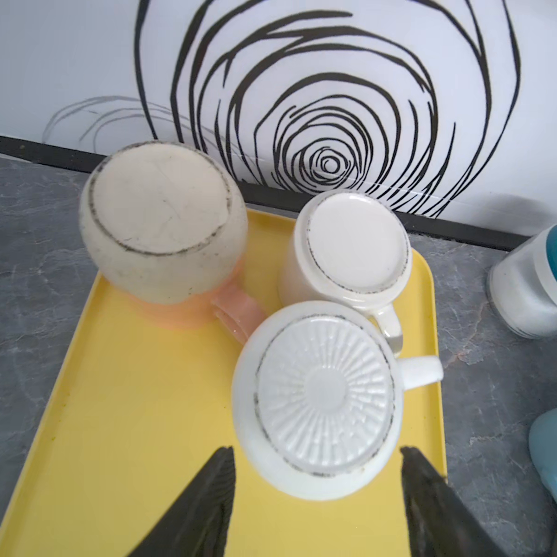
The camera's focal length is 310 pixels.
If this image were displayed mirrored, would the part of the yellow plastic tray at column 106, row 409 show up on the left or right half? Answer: Right.
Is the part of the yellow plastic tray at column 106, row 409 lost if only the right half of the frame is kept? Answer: Yes.
